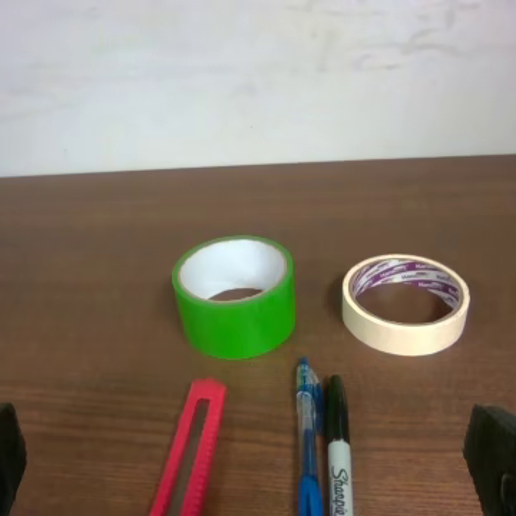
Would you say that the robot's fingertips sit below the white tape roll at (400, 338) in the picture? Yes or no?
yes
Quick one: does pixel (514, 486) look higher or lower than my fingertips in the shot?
lower
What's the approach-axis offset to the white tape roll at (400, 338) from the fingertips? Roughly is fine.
about 20 cm
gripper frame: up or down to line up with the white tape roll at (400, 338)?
down
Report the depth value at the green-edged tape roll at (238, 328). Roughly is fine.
about 32 cm
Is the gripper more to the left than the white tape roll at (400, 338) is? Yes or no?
yes
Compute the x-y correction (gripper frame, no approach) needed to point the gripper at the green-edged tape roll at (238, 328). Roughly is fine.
left 1 cm; down 11 cm
